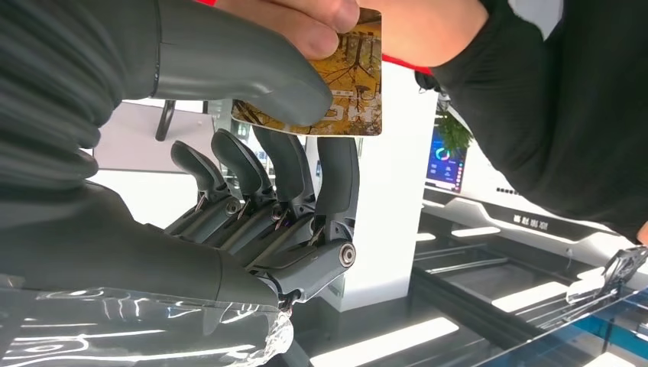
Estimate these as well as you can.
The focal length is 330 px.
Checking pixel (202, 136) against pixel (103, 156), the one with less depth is pixel (103, 156).
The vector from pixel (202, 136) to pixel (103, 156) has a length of 226 millimetres.
